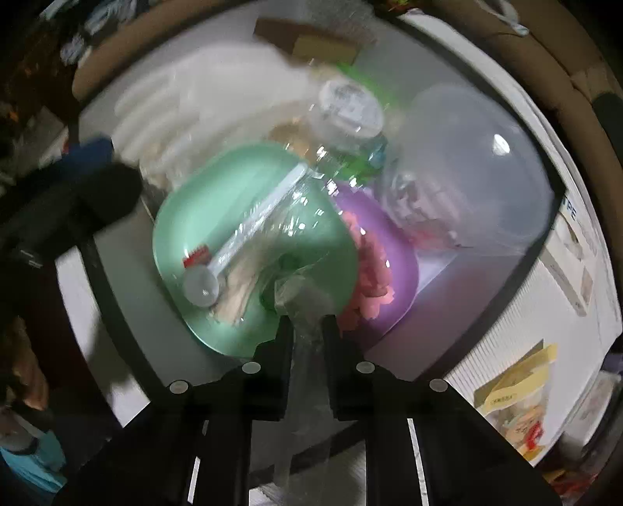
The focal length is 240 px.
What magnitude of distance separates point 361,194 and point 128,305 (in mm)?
188

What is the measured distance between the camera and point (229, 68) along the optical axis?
0.140m

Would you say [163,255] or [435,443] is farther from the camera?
[163,255]

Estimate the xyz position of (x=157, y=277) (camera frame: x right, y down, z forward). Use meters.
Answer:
(-0.112, 0.015, 0.157)

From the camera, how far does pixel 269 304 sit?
16.3 cm

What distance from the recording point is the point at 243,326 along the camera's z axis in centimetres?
16.4

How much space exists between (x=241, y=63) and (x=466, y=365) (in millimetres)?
357

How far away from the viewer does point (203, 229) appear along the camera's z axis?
159 mm

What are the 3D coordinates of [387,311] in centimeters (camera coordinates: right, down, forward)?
(6.7, 4.4, 18.7)

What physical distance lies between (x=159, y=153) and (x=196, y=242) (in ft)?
0.244

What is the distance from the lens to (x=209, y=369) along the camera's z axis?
0.468ft

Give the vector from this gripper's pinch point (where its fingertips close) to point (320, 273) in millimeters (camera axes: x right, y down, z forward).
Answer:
(8, -27, 23)

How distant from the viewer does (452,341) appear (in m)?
0.107

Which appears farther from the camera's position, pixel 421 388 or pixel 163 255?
pixel 163 255

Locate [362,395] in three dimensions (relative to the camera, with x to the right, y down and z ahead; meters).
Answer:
(0.019, 0.046, 0.069)

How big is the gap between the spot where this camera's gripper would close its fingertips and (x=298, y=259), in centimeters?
4.6

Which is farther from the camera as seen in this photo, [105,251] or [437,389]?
[105,251]

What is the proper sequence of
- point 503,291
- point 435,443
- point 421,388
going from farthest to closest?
point 503,291 → point 421,388 → point 435,443

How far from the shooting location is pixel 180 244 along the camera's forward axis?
0.157 meters

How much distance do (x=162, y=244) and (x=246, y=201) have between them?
0.224 ft

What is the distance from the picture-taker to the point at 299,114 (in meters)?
0.163

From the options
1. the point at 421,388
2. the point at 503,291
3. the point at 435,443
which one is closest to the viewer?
the point at 435,443

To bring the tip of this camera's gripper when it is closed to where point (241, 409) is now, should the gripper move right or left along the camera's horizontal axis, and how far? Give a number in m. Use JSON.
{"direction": "left", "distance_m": 0.020}

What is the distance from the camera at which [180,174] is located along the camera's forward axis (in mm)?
150

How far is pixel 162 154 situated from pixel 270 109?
3.40 inches

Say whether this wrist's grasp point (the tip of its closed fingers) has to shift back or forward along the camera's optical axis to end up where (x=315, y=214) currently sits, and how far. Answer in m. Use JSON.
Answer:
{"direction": "forward", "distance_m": 0.022}
